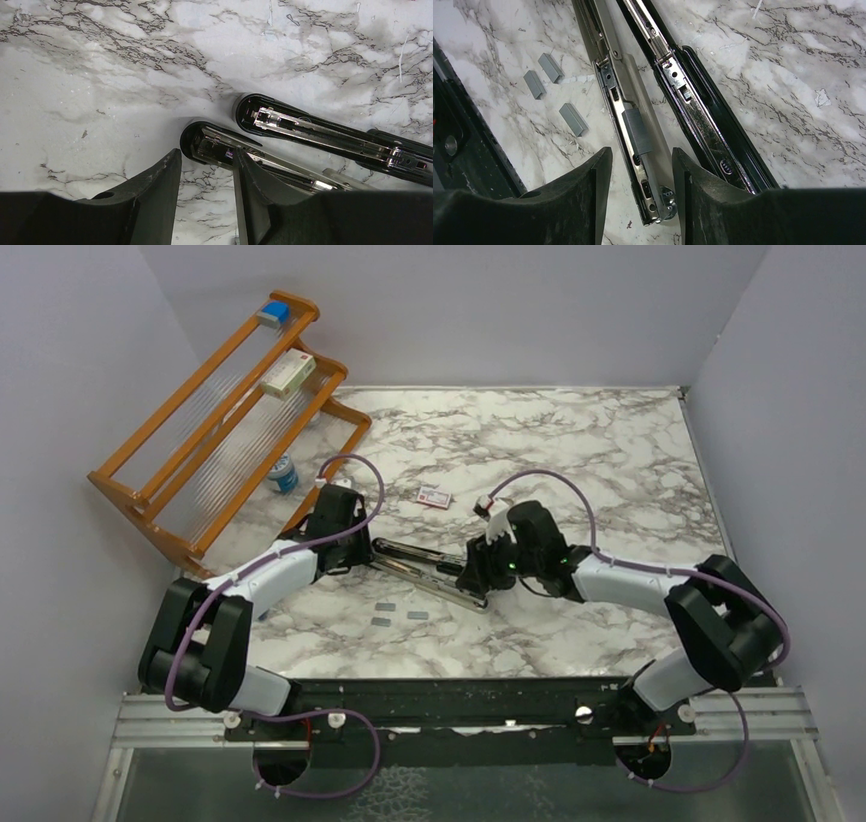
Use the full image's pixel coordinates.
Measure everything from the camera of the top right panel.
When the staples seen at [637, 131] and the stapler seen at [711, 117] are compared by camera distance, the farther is the staples.
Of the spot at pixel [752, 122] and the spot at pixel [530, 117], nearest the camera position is the spot at pixel [752, 122].
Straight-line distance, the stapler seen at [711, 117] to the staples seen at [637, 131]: 5.6 cm.
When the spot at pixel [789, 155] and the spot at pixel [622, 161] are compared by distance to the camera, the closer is the spot at pixel [789, 155].
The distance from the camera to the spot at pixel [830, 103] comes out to 14.1 cm.
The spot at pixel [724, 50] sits 16.7 cm from the camera.
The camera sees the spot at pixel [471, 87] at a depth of 31.3 cm.
